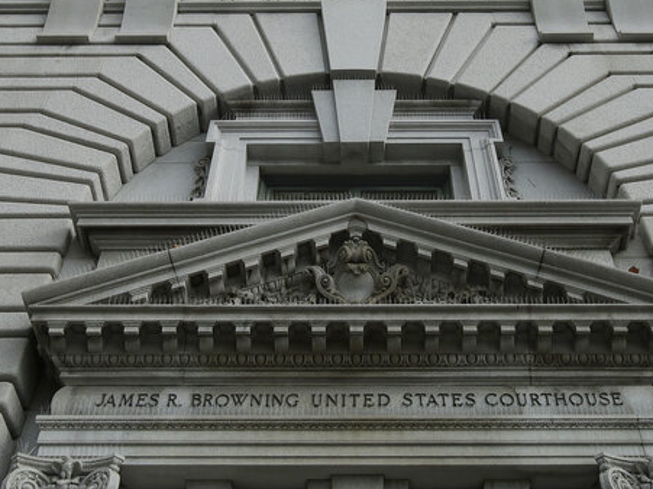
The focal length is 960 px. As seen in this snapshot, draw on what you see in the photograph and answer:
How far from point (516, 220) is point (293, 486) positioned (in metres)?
3.93

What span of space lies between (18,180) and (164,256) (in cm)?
300

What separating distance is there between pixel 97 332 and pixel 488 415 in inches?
150

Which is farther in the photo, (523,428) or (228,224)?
(228,224)

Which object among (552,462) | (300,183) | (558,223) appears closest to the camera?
(552,462)

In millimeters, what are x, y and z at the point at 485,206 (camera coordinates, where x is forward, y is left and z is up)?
(10895, -1815, 440)

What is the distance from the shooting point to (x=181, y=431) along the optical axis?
30.0 ft

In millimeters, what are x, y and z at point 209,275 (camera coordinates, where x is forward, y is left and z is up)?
(9942, 1191, -308)

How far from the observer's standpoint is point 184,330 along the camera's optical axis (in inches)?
377

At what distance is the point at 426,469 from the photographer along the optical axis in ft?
28.9

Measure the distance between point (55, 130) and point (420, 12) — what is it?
568 centimetres

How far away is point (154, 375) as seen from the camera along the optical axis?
9.60m

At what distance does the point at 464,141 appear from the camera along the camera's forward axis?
501 inches

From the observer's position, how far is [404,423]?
9.04 m

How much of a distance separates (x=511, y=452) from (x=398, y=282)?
6.83ft

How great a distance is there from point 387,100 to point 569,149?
2.58m

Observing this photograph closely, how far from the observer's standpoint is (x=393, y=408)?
9.21 m

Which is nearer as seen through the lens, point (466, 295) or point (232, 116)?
point (466, 295)

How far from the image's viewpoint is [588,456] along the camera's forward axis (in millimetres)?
8816

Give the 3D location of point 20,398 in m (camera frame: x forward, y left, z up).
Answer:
(9.68, 2.97, -1.49)

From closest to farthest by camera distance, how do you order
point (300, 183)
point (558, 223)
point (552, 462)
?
point (552, 462) → point (558, 223) → point (300, 183)

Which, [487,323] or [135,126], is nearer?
[487,323]

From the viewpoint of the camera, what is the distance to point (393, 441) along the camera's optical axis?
29.4 feet
